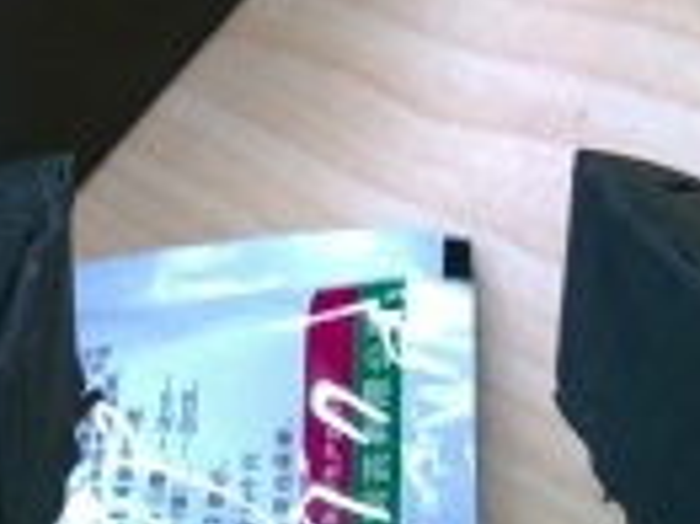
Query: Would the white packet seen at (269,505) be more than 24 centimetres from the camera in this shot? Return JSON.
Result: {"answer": false}
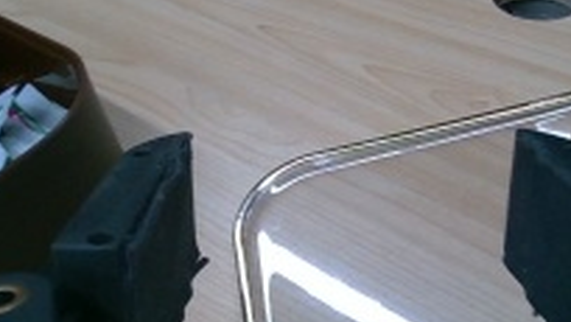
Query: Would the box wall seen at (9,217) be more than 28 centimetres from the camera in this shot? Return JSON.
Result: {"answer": false}
